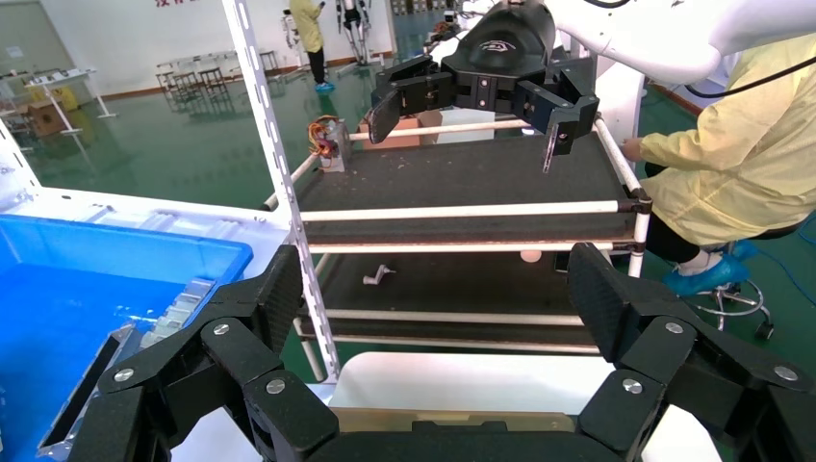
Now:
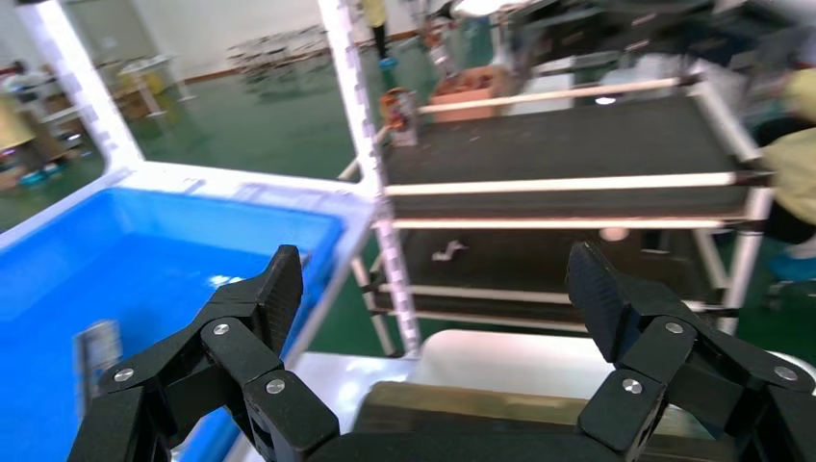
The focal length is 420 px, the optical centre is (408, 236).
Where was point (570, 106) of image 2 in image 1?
[490, 137]
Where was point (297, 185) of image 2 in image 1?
[213, 212]
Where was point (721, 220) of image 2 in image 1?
[612, 243]
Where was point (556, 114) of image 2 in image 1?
[477, 144]
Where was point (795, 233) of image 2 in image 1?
[680, 252]
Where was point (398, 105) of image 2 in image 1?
[327, 132]
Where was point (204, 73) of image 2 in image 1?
[128, 90]
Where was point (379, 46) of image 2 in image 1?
[315, 72]
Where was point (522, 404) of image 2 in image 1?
[431, 421]
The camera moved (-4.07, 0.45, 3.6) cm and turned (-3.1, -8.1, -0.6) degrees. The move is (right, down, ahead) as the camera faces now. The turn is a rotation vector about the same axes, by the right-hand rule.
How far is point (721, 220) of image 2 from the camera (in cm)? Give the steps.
Same point in image 1: (612, 243)
Lens distortion: small
Corrected for the turn = (612, 243) rotated by (3.1, 8.1, 0.6) degrees = (692, 223)
Disparity in x = 692 - 721 = -29 px
Pixels from centre = 692 - 408 = 284 px
Depth = (focal length · move right - pixels from centre · move ahead) / disparity = (420 · (-4.07) - 284 · 3.6) / (-29) = (-1709.4 - 1022.4) / (-29) = -2731.8 / (-29) = 94.2 cm
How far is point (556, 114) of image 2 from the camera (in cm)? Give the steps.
Same point in image 1: (477, 144)
Lens distortion: small
Corrected for the turn = (477, 144) rotated by (3.1, 8.1, 0.6) degrees = (542, 117)
Disparity in x = 542 - 556 = -14 px
Pixels from centre = 542 - 408 = 134 px
Depth = (focal length · move right - pixels from centre · move ahead) / disparity = (420 · (-4.07) - 134 · 3.6) / (-14) = (-1709.4 - 482.4) / (-14) = -2191.8 / (-14) = 156.6 cm
